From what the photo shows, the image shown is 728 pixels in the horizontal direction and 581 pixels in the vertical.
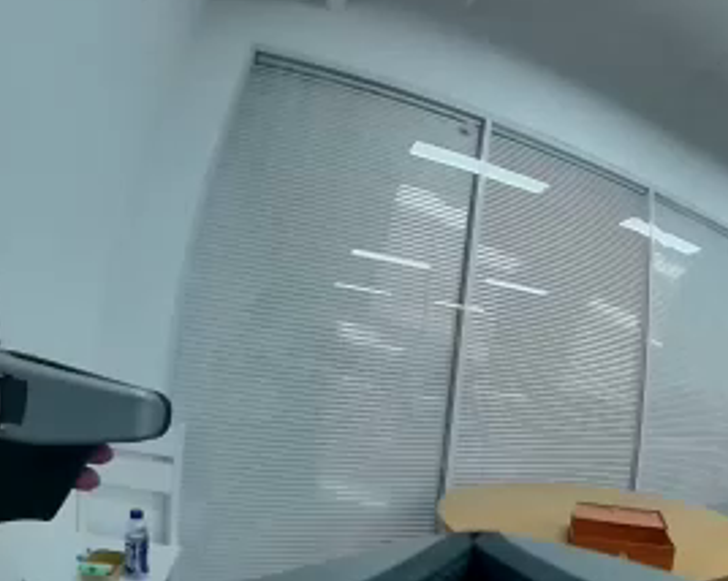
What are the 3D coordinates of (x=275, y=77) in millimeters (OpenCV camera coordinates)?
(-415, -924, 1783)

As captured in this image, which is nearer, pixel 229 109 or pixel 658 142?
pixel 229 109

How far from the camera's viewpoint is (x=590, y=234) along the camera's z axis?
1886mm

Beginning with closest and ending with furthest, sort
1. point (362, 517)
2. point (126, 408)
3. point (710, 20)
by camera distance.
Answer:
point (126, 408)
point (362, 517)
point (710, 20)

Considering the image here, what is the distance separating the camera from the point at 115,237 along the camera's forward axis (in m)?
1.532

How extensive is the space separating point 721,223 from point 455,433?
2.335 m

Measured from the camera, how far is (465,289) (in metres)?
1.725

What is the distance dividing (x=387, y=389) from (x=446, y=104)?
4.348 ft

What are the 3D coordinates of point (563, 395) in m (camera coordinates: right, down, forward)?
(0.910, 0.484, 1.701)

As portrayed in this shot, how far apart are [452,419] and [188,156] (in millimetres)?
1486

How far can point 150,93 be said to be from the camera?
1551mm

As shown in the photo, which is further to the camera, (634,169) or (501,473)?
(634,169)

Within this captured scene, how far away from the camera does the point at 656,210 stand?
6.584ft

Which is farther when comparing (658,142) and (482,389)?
(658,142)

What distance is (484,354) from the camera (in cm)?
167.9

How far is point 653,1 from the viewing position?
1929 mm

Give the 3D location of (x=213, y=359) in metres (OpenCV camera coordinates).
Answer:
(-0.559, 0.244, 1.536)

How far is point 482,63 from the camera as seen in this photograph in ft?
6.447

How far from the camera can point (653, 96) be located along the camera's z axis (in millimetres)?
2170

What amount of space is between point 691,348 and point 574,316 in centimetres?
93.0

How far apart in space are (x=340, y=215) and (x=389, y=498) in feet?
3.778

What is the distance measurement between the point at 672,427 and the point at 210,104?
2790 mm

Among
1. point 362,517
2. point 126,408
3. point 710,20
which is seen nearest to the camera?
point 126,408
